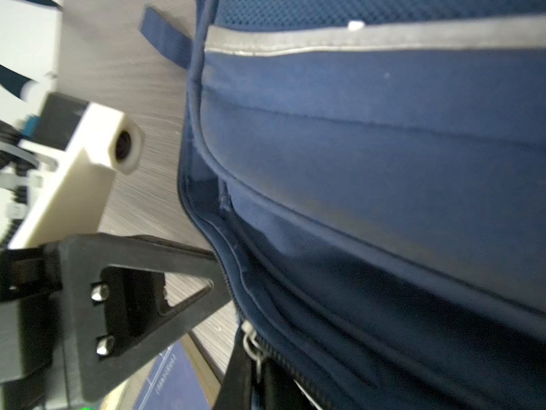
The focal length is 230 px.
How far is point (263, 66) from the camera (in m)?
0.068
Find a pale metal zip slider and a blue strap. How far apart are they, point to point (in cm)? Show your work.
Pale metal zip slider: pixel (255, 352), depth ≈ 7.6 cm
Blue strap: pixel (168, 40), depth ≈ 21.7 cm
Gap across the image ≈ 21.1 cm
Depth gap = 21.7 - 7.6 = 14.1 cm
Distance = √(gap across the image² + depth gap²) = √(21.1² + 14.1²) = 25.4 cm
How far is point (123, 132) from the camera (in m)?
0.127
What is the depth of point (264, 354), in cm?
7.5
